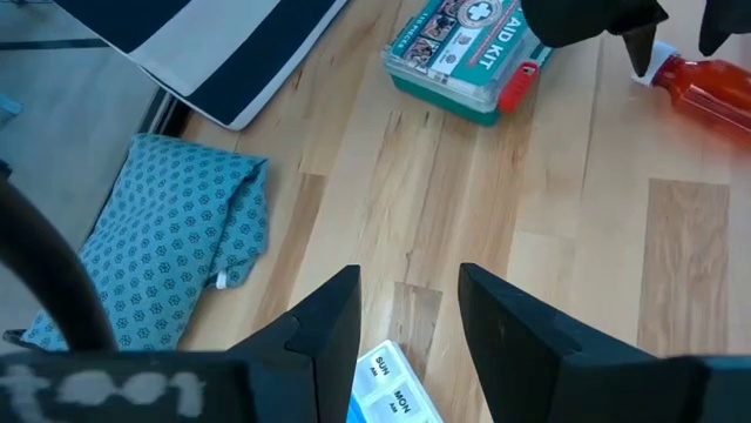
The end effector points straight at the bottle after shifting 0.223m right and 0.050m up.
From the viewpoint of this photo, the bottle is 0.266m away.
